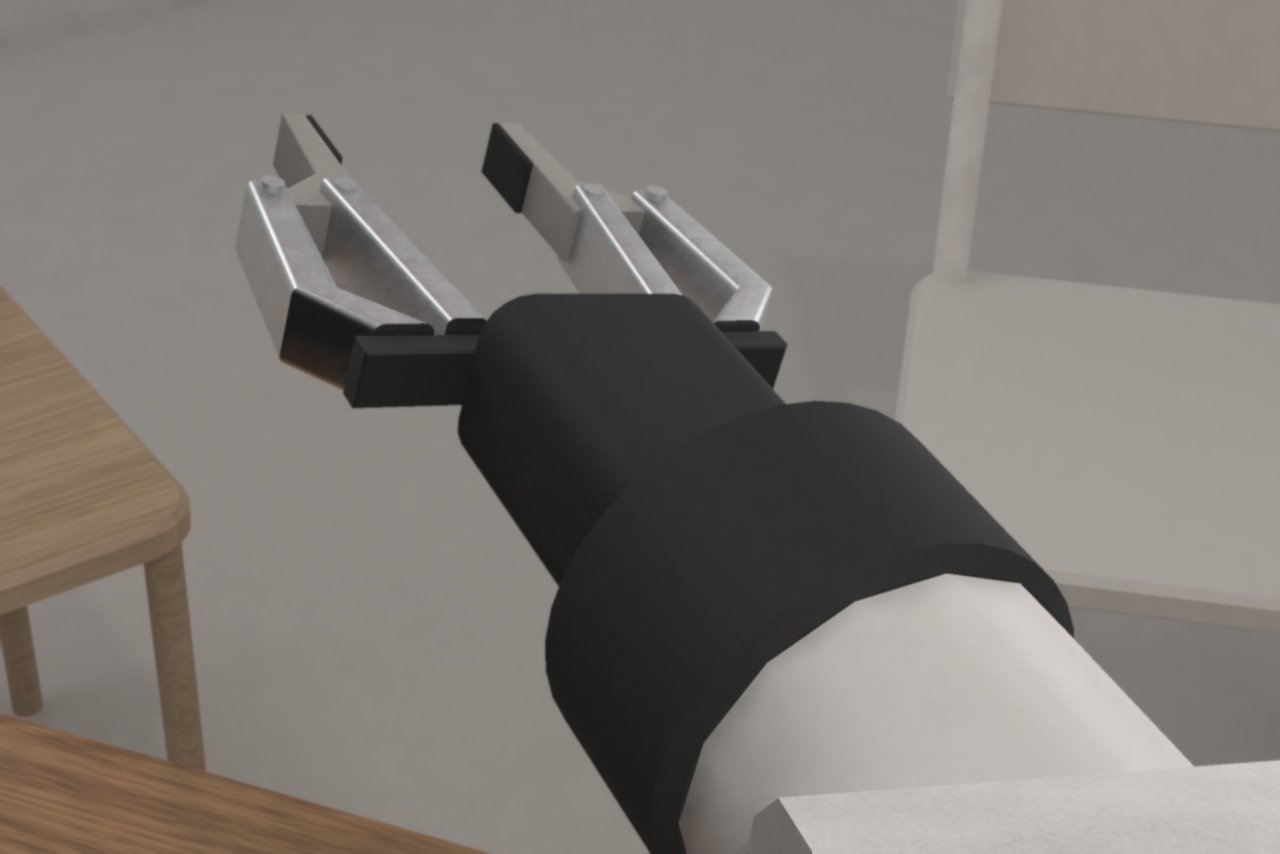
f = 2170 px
Ranking the surface at column 1086, row 166 and the surface at column 736, row 329 by depth, the farther comes out as the surface at column 1086, row 166.
Looking through the camera, the surface at column 1165, row 197 is about 2959 mm away.
In this image, the depth of the surface at column 329, row 403 is roughly 2474 mm.
The estimated distance from the surface at column 1086, row 166 to the surface at column 962, row 694 is 2833 mm.
The estimated distance from the surface at column 755, row 350 to the surface at column 329, row 403 is 2094 mm.
Straight-line distance, the surface at column 736, row 329 to the surface at column 647, row 452: 77 mm.
Between the surface at column 647, row 452 and the surface at column 962, row 694, the object deeper in the scene is the surface at column 647, row 452.
Looking through the camera, the surface at column 755, row 350 is about 414 mm away.
